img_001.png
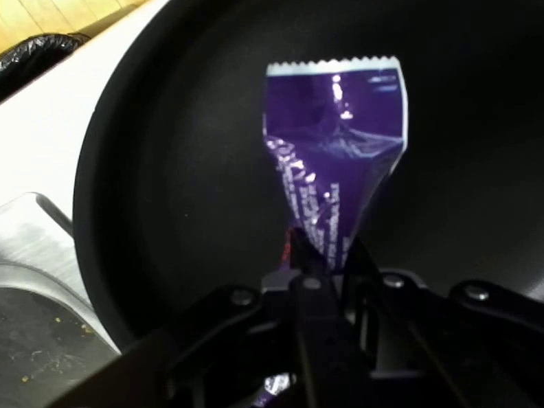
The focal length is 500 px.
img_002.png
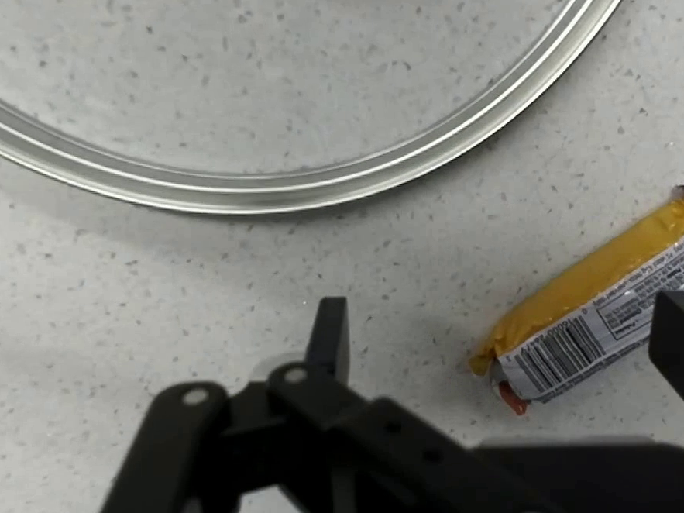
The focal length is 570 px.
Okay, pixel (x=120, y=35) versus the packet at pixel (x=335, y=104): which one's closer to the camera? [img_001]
packet at pixel (x=335, y=104)
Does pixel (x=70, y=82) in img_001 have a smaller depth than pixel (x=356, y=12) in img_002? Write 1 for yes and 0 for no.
0
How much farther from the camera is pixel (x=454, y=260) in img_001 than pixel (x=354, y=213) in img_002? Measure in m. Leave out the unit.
0.060
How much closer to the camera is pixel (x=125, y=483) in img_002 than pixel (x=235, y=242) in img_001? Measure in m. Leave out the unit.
0.173
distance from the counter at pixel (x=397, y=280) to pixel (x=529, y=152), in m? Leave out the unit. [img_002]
0.075
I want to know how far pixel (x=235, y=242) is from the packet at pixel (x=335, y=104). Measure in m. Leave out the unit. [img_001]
0.132
